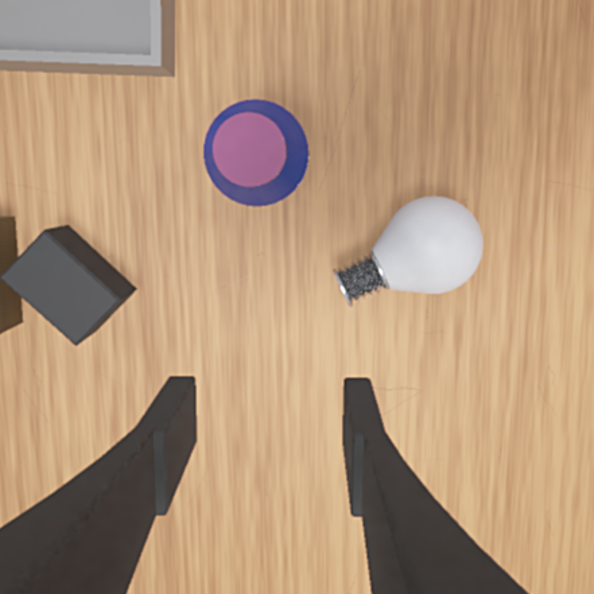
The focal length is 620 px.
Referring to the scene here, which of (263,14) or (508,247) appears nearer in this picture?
(263,14)

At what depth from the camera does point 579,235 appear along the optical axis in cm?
38.1

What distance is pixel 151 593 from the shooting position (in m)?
0.431

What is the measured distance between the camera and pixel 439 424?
0.406 meters

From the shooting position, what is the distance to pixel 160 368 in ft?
1.313

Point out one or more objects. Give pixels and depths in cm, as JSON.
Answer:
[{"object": "bottle", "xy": [256, 152], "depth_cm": 25.4}, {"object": "block", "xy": [68, 283], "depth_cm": 35.1}, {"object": "bulb", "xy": [418, 252], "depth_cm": 33.1}]

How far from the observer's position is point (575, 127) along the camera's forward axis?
1.210 feet

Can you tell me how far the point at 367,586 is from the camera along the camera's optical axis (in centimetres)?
42.8

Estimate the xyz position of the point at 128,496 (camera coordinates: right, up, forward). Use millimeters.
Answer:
(-30, -36, 113)

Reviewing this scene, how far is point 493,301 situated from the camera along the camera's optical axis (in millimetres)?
390

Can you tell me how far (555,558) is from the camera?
1.389 feet

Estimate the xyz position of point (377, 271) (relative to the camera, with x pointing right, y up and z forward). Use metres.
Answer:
(0.046, 0.015, 0.349)

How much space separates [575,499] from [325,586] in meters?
0.181

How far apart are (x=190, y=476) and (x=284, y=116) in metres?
0.250

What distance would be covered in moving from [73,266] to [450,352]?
9.27 inches

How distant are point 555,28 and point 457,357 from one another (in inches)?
8.23
